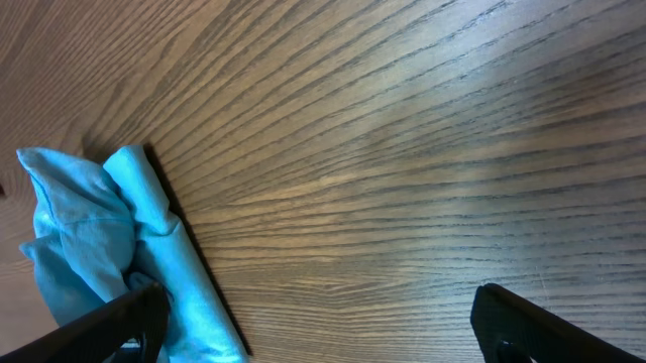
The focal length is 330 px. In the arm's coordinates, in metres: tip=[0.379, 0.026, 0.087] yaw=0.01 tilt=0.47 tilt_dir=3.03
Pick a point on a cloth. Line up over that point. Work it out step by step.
Cloth: pixel (111, 233)
Going straight down, the gripper lands at: (403, 187)
Offset right in the picture: about -0.209 m
Offset up in the picture: about -0.063 m
Picture right, in the arm's axes = (cos(yaw), sin(yaw)) = (cos(0.01), sin(0.01)) = (1.000, 0.010)
Picture up, in the arm's axes = (-sin(yaw), cos(yaw)) = (-0.010, 1.000)
Move = offset right * picture right + offset up * picture up = -0.209 * (1.000, 0.010) + (-0.063) * (-0.010, 1.000) = (-0.208, -0.065) m
Target = tip + move = (0.379, 0.026) + (-0.208, -0.065) = (0.171, -0.039) m
Distance to move = sqrt((-0.208)^2 + (-0.065)^2) = 0.218 m
Already lined up (within 0.02 m)? 0.218 >= 0.02, so no
